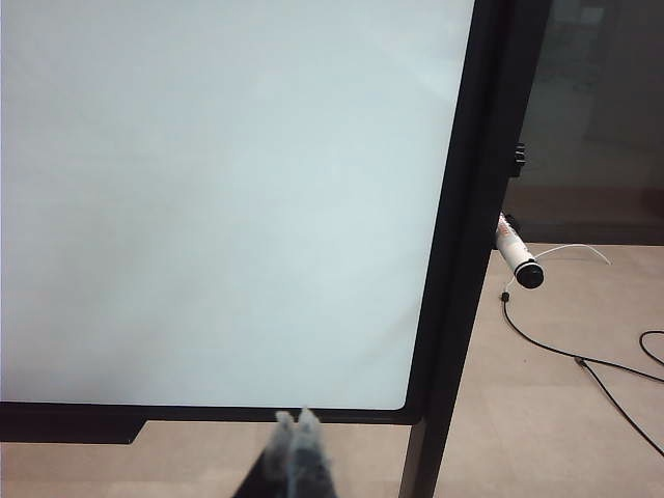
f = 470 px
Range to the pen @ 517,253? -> 0.285 m
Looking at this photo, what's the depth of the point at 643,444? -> 1.251 m
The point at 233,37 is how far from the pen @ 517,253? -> 0.204 m
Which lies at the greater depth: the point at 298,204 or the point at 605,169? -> the point at 605,169
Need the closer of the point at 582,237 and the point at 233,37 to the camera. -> the point at 233,37
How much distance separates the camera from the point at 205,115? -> 0.278 m
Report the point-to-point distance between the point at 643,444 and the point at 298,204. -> 1.376 m
